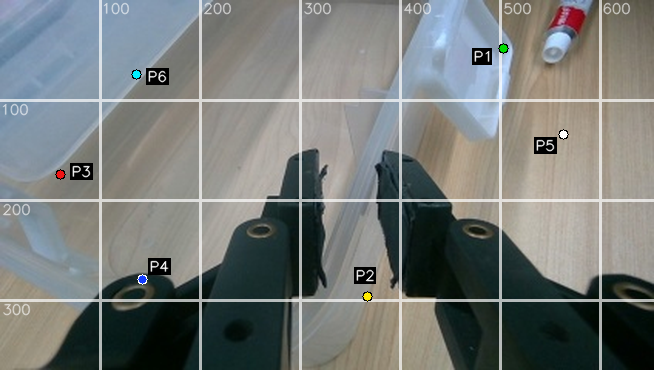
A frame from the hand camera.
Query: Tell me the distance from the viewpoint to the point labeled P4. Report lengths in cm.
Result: Approximately 6.3 cm.
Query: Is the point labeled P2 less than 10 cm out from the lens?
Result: No.
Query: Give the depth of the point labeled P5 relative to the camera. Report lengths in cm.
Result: Approximately 20.9 cm.
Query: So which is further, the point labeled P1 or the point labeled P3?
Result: The point labeled P3.
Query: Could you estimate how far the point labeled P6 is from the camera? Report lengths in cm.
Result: Approximately 32.4 cm.
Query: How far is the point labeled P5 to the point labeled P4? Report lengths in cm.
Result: Approximately 23.9 cm.
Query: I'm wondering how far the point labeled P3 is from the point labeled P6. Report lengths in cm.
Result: Approximately 11.6 cm.
